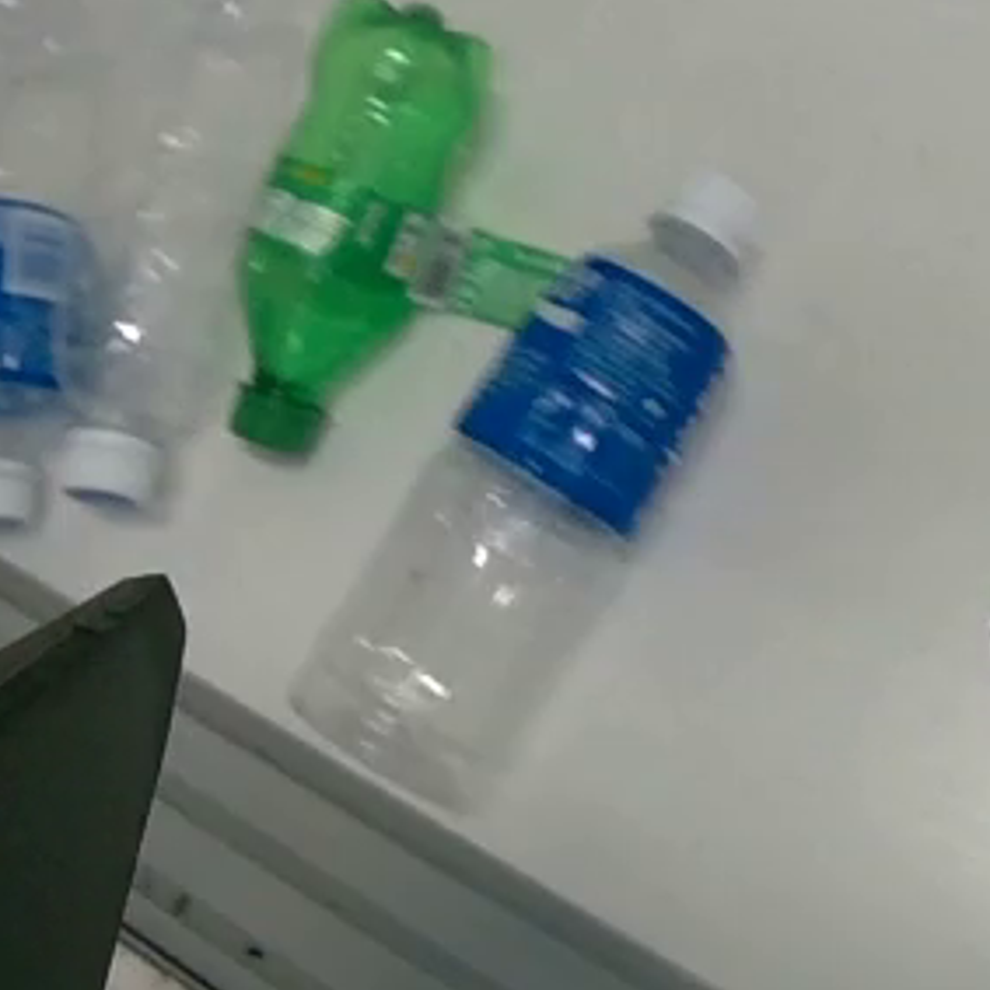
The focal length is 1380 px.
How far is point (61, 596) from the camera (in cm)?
49.4
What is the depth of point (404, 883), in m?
0.425
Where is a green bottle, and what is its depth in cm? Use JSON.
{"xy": [379, 145], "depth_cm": 45.8}
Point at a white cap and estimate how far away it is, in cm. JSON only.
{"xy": [113, 467], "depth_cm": 45.7}
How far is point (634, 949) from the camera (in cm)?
40.0
